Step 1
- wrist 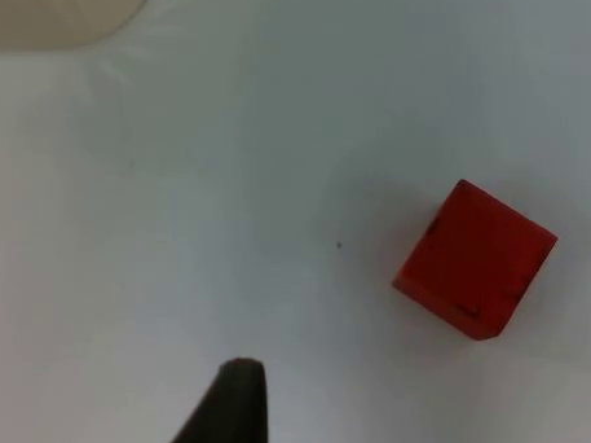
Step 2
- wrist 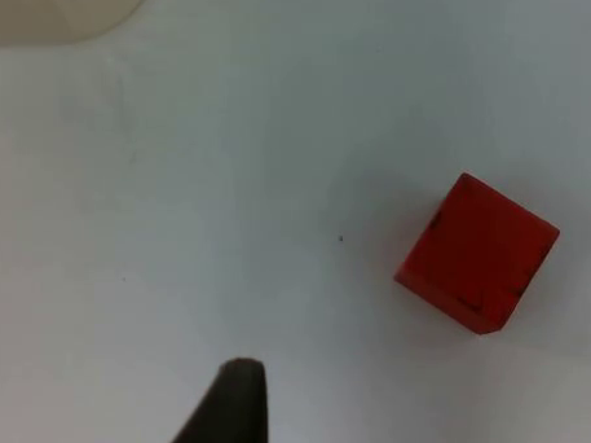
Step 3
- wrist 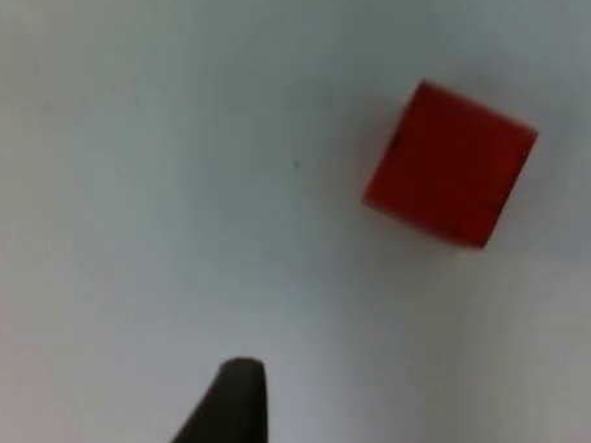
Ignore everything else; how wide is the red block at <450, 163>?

The true width of the red block at <450, 163> is 4.8 cm.

